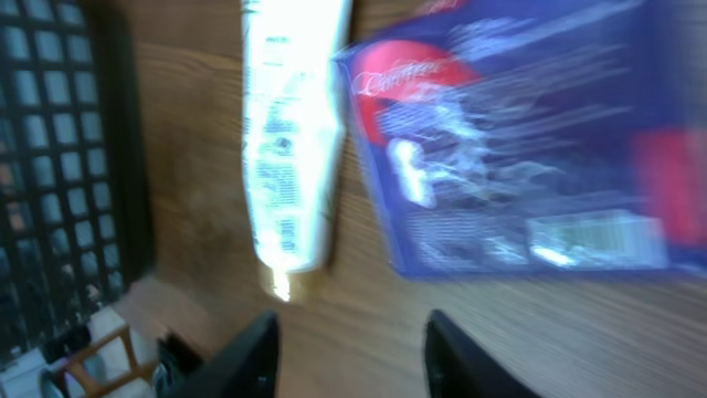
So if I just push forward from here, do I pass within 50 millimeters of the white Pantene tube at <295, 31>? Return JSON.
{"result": false}
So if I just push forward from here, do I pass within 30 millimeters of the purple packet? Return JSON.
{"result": false}
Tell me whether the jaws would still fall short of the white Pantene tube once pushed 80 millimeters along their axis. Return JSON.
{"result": true}
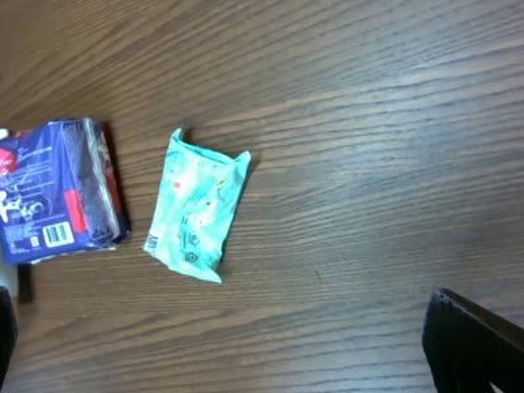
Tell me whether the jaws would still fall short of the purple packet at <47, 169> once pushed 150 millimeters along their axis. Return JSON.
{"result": true}
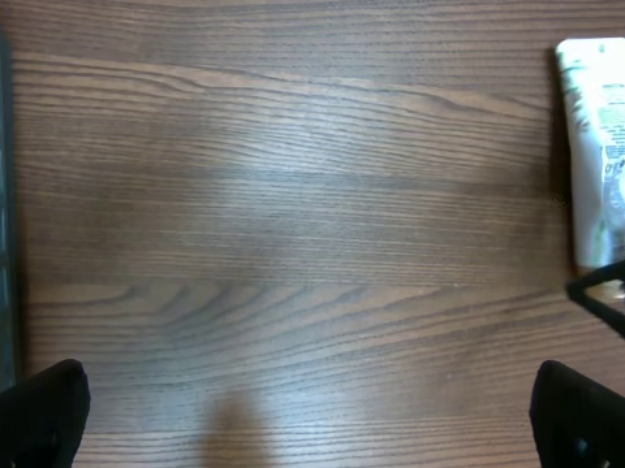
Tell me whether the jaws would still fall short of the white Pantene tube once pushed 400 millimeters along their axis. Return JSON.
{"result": false}
